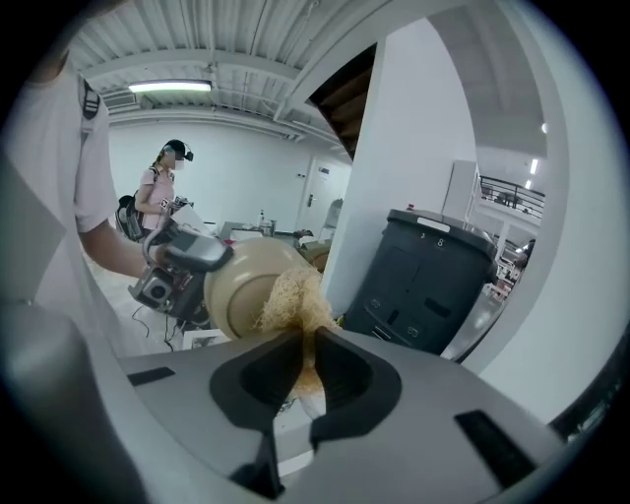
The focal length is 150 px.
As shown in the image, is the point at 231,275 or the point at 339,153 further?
the point at 339,153

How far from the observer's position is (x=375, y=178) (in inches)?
29.20

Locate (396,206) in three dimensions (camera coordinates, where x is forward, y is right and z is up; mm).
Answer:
(896, 576, 329)

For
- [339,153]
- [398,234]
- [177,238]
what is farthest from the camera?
[339,153]

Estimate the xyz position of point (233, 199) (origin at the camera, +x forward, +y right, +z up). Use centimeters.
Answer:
(274.2, -157.7, 113.8)

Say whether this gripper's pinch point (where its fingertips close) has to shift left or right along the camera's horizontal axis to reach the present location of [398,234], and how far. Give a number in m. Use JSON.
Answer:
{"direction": "right", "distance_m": 0.409}

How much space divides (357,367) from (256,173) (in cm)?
338.1

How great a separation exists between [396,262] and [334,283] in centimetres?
42.4

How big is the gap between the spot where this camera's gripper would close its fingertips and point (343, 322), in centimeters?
94.9

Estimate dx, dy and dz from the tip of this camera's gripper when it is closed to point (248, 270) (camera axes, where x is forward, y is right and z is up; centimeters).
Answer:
(0.0, -4.0, 4.1)

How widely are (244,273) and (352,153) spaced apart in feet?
8.344

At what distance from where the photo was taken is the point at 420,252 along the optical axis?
20.93 inches

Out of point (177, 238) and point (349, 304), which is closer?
point (177, 238)

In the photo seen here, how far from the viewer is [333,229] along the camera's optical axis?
1.695 metres

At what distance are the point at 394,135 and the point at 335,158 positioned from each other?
3107 millimetres

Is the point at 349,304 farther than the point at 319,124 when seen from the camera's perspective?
No

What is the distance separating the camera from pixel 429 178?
0.954 meters

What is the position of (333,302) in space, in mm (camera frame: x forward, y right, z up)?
(1026, 160, -342)

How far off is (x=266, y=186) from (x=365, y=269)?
2807mm

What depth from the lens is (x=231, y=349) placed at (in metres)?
0.063

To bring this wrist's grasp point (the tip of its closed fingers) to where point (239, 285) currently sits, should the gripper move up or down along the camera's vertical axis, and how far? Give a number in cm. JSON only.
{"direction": "up", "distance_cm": 3.0}

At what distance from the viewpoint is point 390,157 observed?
2.356 feet

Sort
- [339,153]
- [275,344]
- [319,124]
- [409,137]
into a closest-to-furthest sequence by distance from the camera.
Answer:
[275,344] < [409,137] < [319,124] < [339,153]

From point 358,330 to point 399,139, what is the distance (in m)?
1.179

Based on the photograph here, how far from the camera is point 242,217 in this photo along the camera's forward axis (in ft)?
9.722

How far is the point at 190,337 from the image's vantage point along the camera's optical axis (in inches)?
13.77

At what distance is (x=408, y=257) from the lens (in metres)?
0.580
